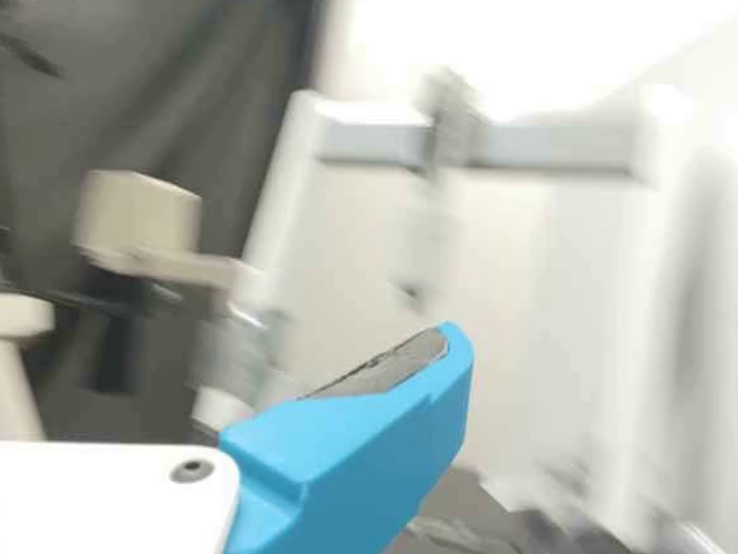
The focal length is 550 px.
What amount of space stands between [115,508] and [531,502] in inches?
13.13

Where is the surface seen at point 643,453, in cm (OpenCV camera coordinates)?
(14.8, 9.5, 30.5)

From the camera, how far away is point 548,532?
12.96 inches

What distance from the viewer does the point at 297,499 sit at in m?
0.07

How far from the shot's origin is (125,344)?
0.58 meters

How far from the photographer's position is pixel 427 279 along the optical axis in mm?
347

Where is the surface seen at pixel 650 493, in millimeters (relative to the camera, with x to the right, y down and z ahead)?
(149, 115, 300)

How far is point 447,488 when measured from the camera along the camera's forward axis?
0.65 metres

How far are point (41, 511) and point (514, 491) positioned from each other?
342mm

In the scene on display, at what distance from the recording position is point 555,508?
328mm

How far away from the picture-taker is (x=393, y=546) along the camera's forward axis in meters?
0.49

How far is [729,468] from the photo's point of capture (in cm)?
33.5

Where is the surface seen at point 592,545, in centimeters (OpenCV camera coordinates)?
(12.0, 14.4, 30.3)

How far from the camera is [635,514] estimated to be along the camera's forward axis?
29.8 centimetres
